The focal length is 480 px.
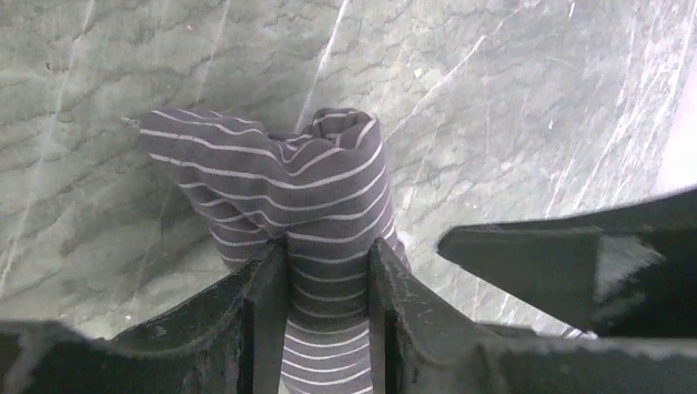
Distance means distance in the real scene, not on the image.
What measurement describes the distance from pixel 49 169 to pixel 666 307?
0.654 feet

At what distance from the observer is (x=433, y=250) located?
25.2 centimetres

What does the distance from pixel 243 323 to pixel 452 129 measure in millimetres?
169

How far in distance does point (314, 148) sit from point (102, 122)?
57 millimetres

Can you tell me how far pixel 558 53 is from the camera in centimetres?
27.4

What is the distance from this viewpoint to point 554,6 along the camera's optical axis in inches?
9.97

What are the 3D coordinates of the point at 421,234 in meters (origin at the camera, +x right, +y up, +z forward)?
(0.036, -0.019, 0.240)

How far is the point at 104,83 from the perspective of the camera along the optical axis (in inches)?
4.89

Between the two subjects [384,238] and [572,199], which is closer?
[384,238]

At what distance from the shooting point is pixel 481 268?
17.7cm

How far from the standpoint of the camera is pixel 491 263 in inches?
6.85

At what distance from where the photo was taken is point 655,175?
18.86 inches

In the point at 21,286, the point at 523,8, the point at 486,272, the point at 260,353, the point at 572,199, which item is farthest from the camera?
the point at 572,199

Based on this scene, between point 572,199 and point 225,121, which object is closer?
point 225,121

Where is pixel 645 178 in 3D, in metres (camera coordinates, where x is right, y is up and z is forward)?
(0.286, 0.018, 0.458)

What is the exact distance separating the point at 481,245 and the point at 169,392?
0.135 meters

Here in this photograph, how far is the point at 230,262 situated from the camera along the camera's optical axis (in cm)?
15.2
